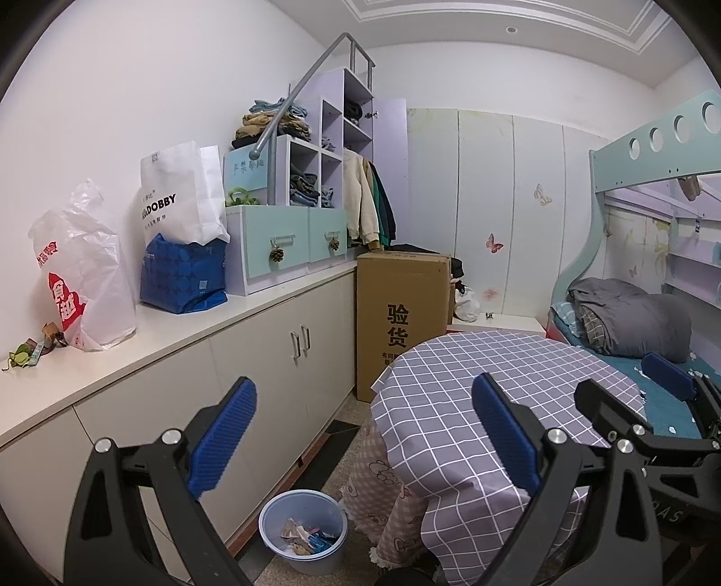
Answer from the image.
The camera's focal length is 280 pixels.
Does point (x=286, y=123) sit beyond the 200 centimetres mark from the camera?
No
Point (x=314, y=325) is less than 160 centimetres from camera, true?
Yes
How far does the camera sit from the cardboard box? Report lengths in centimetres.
Around 135.5 centimetres
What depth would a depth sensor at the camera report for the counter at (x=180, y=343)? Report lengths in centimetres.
Around 50.9 centimetres
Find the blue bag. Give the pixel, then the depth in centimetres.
(x=185, y=275), 66.5 centimetres
